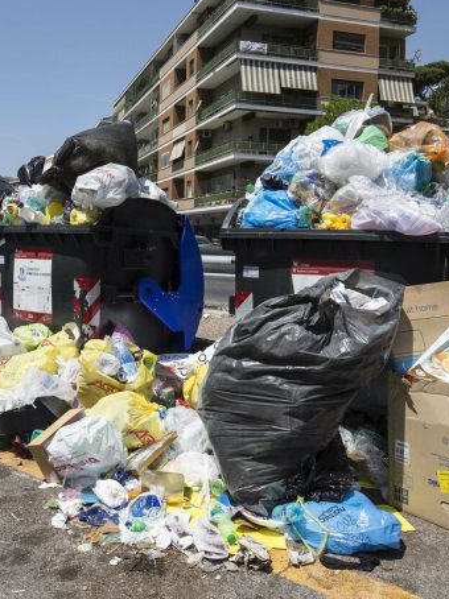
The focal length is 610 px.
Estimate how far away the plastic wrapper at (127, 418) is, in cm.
315.2
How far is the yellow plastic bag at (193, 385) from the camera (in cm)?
363.5
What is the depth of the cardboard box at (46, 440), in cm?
302.7
